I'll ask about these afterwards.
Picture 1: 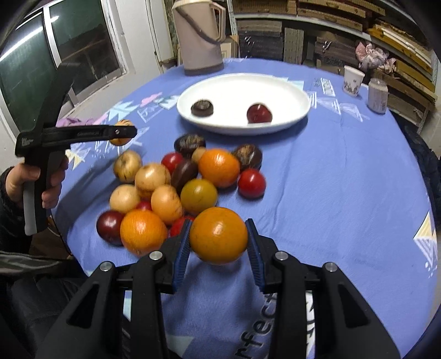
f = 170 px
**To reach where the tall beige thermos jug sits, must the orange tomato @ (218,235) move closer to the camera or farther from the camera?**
Farther

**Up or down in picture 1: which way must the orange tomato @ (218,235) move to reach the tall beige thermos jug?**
Up

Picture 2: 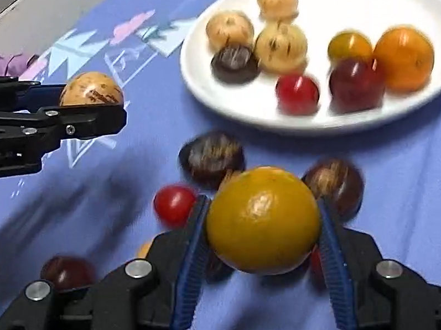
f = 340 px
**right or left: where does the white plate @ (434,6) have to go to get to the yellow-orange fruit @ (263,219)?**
Left

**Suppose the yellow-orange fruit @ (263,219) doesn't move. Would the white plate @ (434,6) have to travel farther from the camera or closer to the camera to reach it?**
Closer

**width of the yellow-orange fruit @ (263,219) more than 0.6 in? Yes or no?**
Yes

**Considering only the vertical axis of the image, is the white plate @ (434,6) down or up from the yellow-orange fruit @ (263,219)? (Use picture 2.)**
Up

